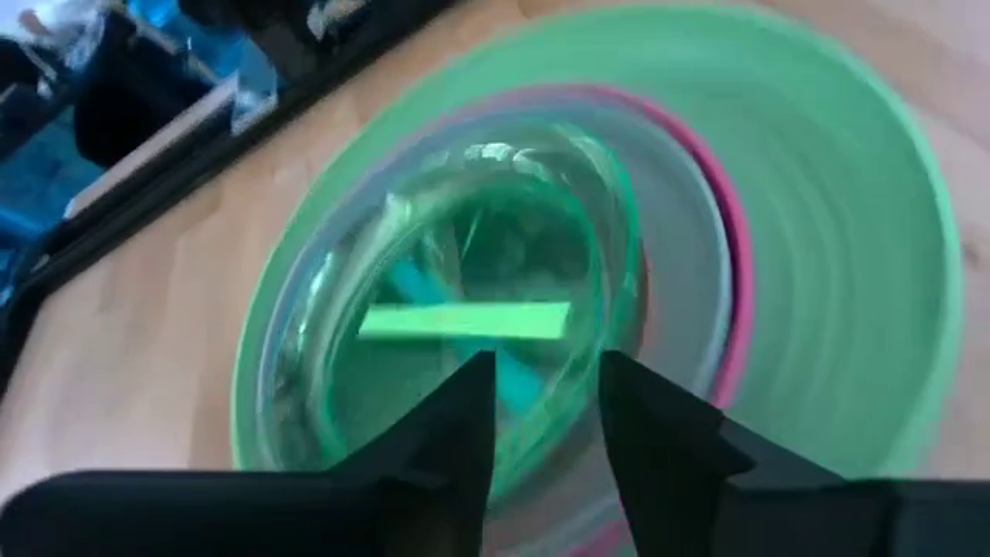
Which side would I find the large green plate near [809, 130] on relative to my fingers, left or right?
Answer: Right, judging by the image.
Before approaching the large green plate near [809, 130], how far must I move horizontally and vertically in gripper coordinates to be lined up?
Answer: To center the large green plate near [809, 130] on the tool axis, the gripper moves 97 mm right and 47 mm up.
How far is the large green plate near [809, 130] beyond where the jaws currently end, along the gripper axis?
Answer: The large green plate near [809, 130] is 83 mm ahead.
